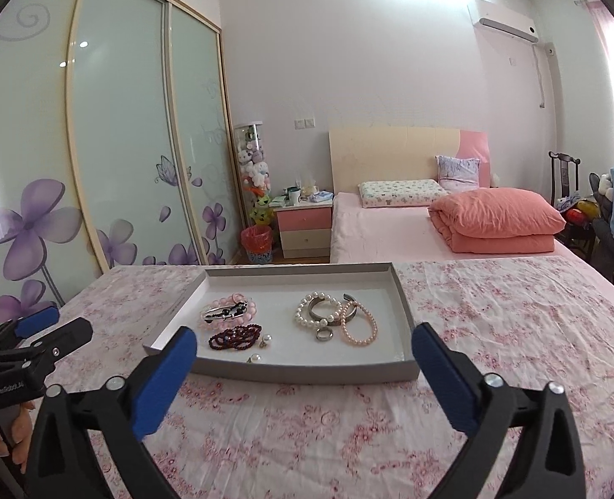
What is the distance between the camera and the point at (272, 256), in meters? Roughly is fine. Tell me briefly.
The range from the camera to the point at (272, 256) is 2.2 m.
What is the distance between the camera and the point at (461, 334), in meters? Roughly is fine. Tell me briefly.
The range from the camera to the point at (461, 334) is 0.3 m.
What is the distance between the camera and the point at (368, 115), in meters? Roughly is fine. Tell me briefly.
The range from the camera to the point at (368, 115) is 2.0 m.
What is the distance between the camera and the point at (308, 450), in meters? Roughly is fine. Tell me briefly.
The range from the camera to the point at (308, 450) is 0.2 m.
What is the distance between the camera and the point at (322, 65), in meters? Roughly is fine. Tell me briefly.
The range from the camera to the point at (322, 65) is 1.8 m.
